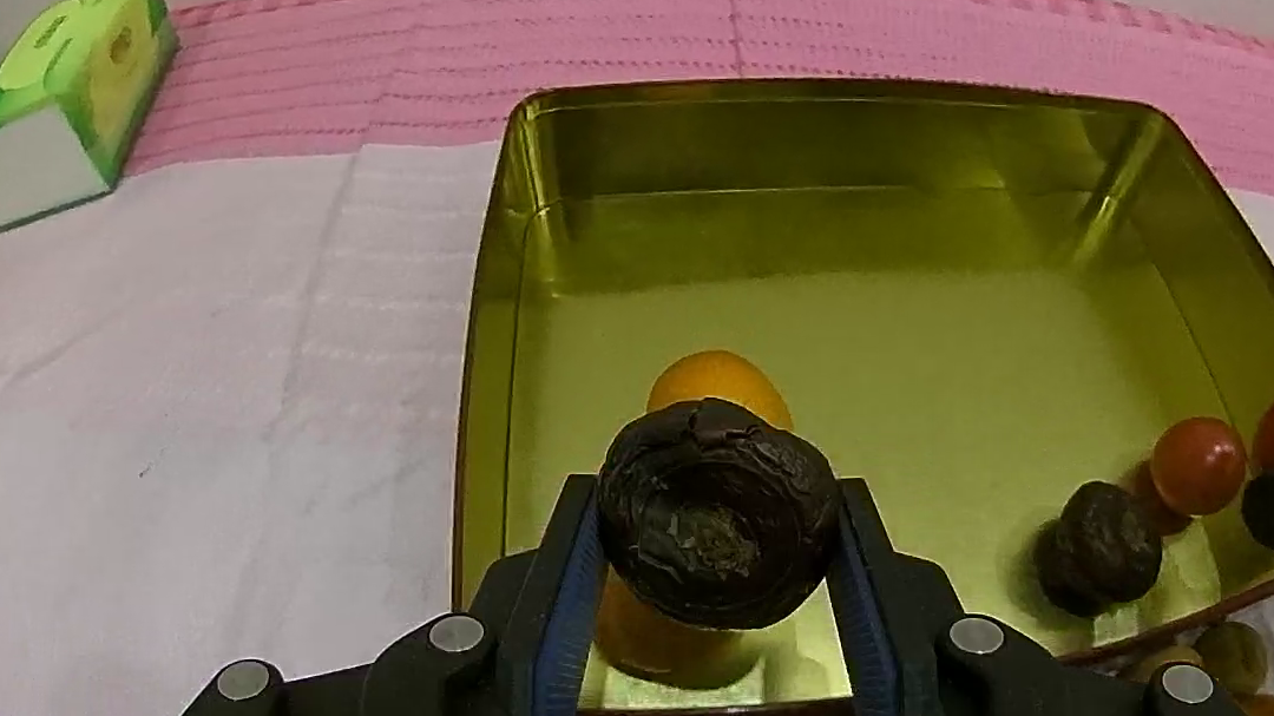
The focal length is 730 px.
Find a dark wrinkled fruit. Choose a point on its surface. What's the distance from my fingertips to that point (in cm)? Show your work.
Where the fingertips would meet: at (706, 496), depth ≈ 13.1 cm
Dark wrinkled fruit: at (716, 530), depth ≈ 10.2 cm
Ahead = object depth - fingertip depth = 10.2 - 13.1 = -2.9 cm
Right of the fingertips ≈ 0.2 cm
Down from the fingertips ≈ -0.2 cm
Total distance = sqrt(ahead^2 + right^2 + down^2) = sqrt((-2.9)^2 + 0.2^2 + (-0.2)^2) = 2.9 cm
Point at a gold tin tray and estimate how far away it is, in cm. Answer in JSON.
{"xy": [826, 170], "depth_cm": 24.9}
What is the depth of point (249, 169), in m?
0.260
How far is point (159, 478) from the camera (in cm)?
17.5
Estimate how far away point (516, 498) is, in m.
0.183
